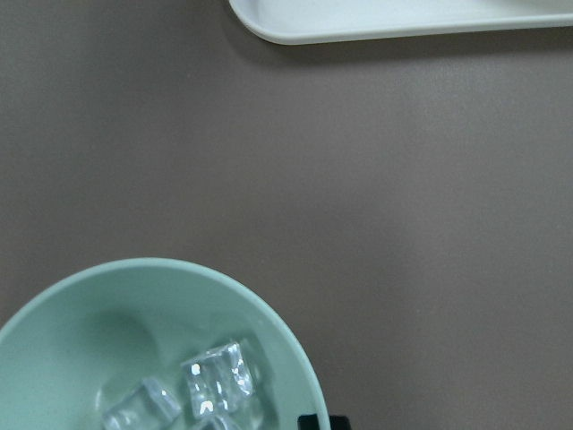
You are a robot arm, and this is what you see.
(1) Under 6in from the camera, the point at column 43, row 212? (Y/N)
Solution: N.
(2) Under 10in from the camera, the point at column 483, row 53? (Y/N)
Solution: Y.
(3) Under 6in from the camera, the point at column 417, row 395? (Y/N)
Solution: N.
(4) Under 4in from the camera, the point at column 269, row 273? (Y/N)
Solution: N.
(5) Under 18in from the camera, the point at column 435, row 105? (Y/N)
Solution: Y.
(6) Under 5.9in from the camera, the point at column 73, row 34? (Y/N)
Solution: N.
